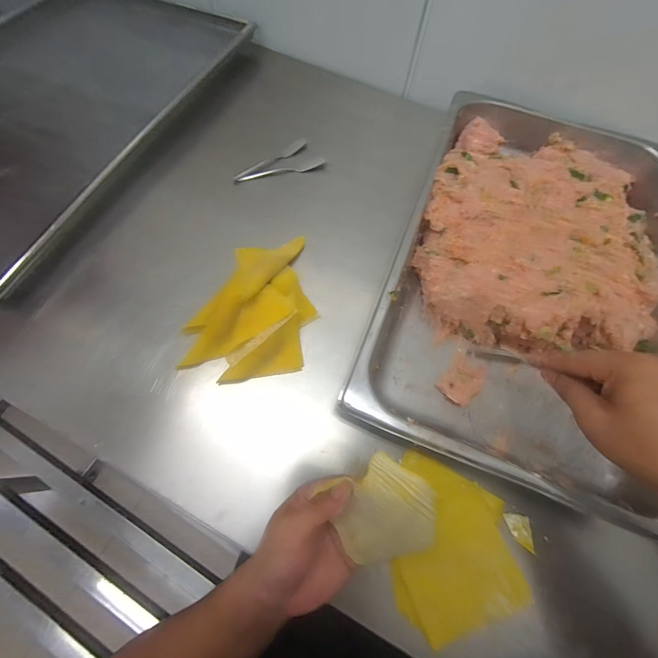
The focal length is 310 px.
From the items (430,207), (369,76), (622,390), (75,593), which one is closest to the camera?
(622,390)

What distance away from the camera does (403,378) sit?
1.166 feet

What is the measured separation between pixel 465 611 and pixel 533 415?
0.656ft

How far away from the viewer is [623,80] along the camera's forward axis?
44.1cm

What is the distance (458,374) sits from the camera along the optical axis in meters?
0.351

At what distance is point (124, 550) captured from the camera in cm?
98.0

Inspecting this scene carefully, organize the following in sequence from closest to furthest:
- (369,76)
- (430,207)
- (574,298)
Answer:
(574,298) → (430,207) → (369,76)

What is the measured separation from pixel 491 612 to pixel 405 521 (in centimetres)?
14.4

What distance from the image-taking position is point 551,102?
50.1cm

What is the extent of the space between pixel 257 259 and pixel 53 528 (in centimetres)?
101.0

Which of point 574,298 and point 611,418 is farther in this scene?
point 574,298

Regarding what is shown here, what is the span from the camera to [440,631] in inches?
10.50

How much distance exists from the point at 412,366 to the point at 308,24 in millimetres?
776

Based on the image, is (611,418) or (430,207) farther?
(430,207)

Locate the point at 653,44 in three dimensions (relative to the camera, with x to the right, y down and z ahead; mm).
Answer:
(423, -371, 406)

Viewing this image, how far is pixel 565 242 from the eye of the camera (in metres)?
0.361

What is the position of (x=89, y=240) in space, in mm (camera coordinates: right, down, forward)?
(-314, -116, 408)

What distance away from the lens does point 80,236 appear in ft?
1.307

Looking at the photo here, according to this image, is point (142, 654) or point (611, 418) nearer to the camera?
point (611, 418)

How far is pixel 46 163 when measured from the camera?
0.542 metres

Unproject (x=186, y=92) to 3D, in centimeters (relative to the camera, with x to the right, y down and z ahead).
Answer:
(-22.7, -37.7, 49.5)

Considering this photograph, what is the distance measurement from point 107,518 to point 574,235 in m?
1.304

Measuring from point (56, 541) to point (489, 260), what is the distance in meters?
1.249
